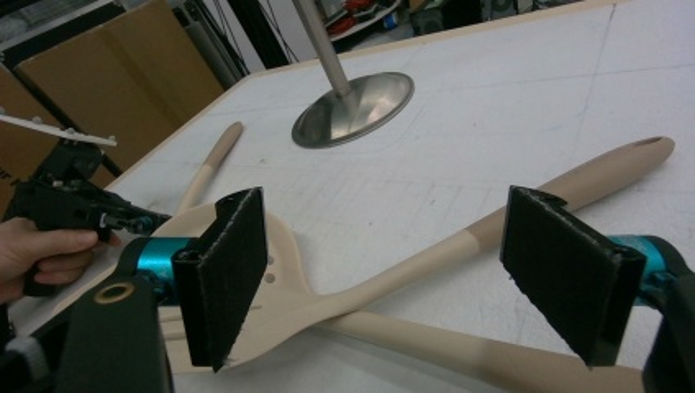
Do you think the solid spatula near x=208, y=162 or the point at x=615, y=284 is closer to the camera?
the point at x=615, y=284

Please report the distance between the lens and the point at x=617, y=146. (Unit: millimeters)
roughly 209 mm

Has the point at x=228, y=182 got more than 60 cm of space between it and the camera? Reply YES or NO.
NO

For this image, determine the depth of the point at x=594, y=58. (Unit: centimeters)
roughly 28.3 cm

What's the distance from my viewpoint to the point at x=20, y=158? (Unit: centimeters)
roughly 154.5 cm

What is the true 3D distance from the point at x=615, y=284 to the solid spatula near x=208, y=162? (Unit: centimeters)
roughly 40.3 cm

